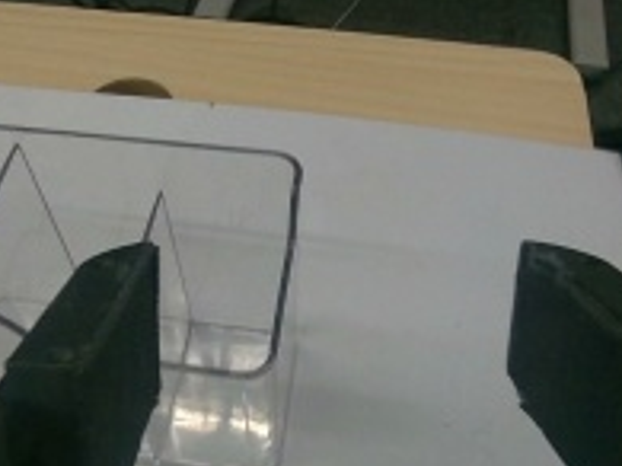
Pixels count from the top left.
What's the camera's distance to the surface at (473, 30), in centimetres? 143.6
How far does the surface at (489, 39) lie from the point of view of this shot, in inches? 55.9
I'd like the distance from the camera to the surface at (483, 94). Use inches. 15.5
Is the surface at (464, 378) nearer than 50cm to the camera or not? Yes.
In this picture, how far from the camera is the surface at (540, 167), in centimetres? 33.2
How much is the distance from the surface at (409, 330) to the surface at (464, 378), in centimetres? 2.8
